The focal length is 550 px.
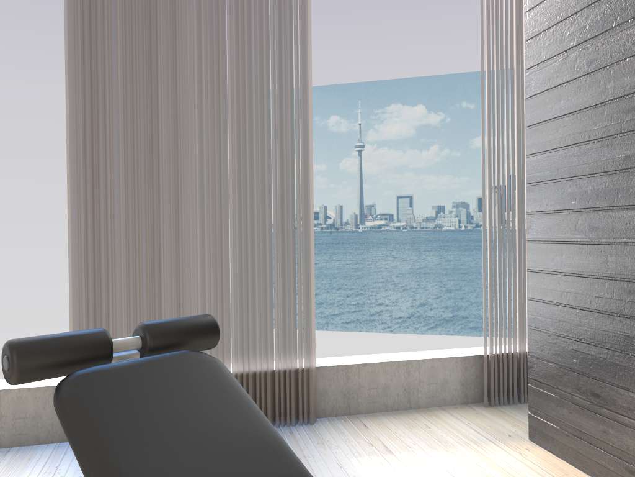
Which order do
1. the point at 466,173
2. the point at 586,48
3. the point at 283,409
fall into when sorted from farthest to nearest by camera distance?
the point at 466,173 → the point at 283,409 → the point at 586,48

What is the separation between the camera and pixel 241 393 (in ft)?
3.62

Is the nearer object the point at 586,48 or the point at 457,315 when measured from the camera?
the point at 586,48

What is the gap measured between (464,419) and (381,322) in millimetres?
29790

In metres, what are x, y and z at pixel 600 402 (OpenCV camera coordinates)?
(1.04, 0.60, 2.03)

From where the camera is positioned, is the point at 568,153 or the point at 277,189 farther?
the point at 277,189

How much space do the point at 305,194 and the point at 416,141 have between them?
97.6 feet

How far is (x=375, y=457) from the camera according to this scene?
2287 millimetres

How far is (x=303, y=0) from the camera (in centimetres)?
271

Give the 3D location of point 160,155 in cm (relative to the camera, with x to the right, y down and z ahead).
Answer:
(-72, -38, 254)

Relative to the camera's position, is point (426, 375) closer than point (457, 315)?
Yes

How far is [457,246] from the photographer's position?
3086cm

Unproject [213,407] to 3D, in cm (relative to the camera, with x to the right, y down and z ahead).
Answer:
(-20, 32, 104)

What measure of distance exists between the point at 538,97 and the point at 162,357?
196 cm

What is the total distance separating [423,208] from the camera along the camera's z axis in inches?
1235

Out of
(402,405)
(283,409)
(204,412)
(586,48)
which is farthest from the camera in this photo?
(402,405)

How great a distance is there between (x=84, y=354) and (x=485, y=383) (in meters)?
2.36

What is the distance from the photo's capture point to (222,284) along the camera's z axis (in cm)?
259

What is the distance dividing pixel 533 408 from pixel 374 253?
2987 cm

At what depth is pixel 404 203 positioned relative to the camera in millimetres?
31672

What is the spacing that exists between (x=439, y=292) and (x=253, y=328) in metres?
29.5

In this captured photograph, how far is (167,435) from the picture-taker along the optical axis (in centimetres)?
94

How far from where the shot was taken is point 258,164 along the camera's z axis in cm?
262
